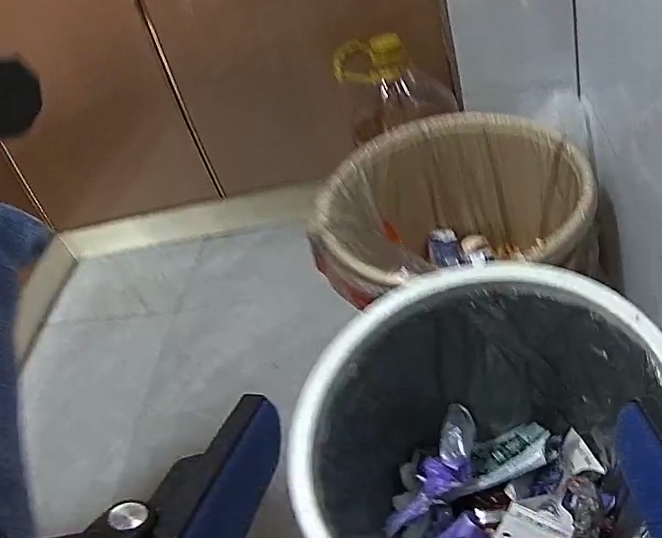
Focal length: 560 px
Prompt: How far into the scene is the surface at <237, 138>, counting from the camera?
Response: 920 mm

Prompt: I'd like the distance from the camera to the surface at <498, 1>.
Response: 532 mm

Prompt: camera to the surface at <65, 259> distance pls
Response: 1169 mm

Prompt: Which is farther out, the surface at <60, 132> or the surface at <373, 500>?
Response: the surface at <60, 132>

Prompt: Quick one: the surface at <119, 169> nearer the lens than the surface at <409, 135>? Yes or no?
Response: no

